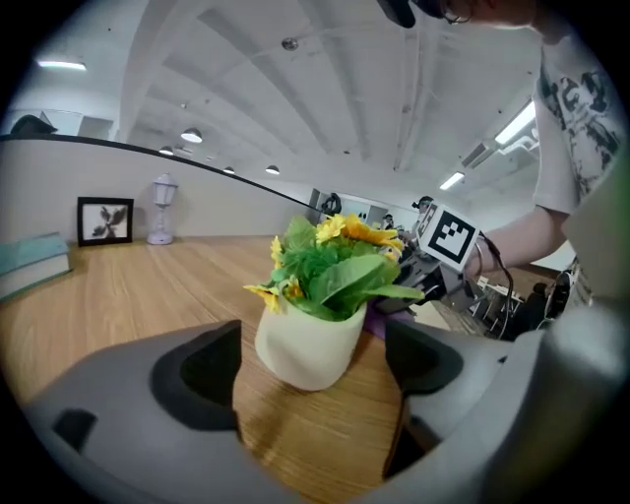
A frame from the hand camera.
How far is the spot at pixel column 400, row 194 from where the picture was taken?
473.2cm.
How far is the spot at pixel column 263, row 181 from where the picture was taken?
595.4cm.
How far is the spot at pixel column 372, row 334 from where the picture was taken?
21.3cm.
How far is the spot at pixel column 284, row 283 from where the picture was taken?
11.7cm.
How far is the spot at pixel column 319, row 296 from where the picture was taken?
12.1cm.
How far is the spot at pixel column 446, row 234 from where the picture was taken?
14.6cm.
